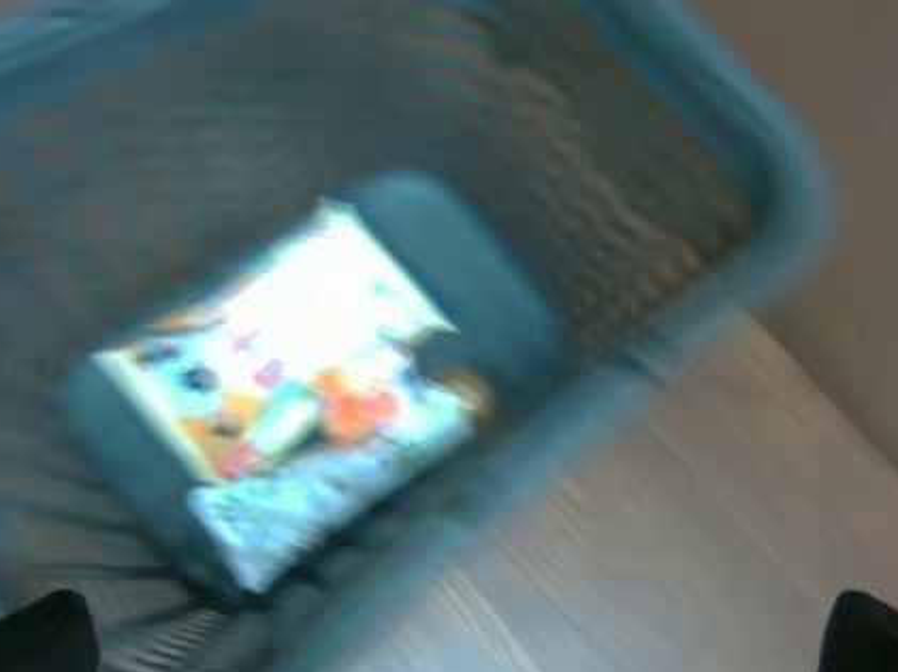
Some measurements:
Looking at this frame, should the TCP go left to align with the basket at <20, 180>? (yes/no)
Yes.

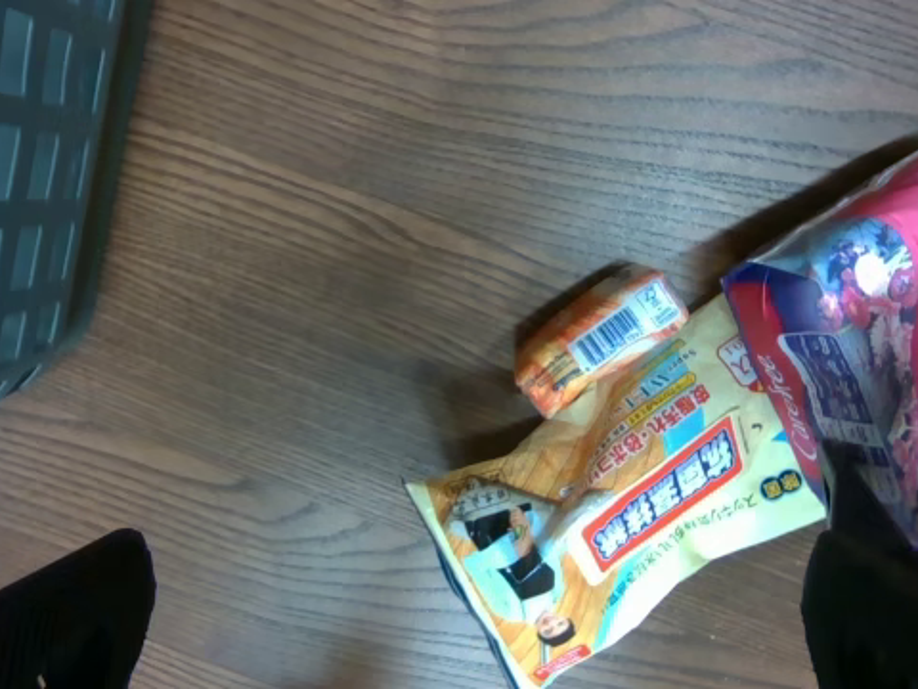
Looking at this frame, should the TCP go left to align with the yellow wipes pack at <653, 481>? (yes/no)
No.

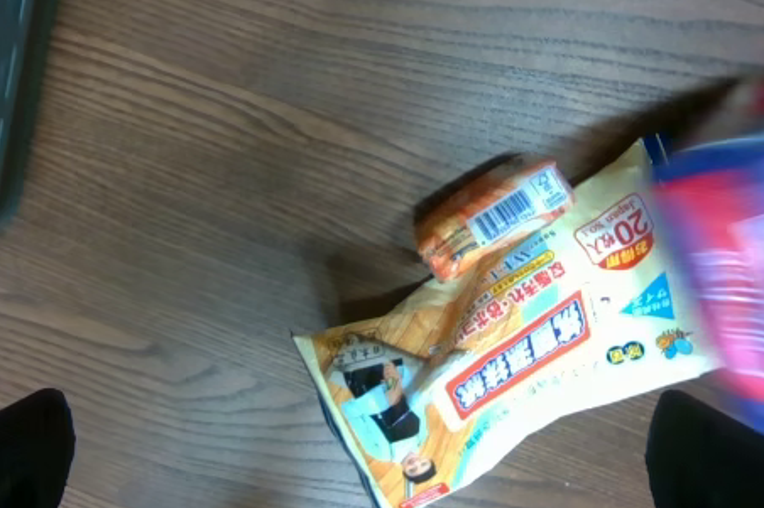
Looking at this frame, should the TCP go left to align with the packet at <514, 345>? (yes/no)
No.

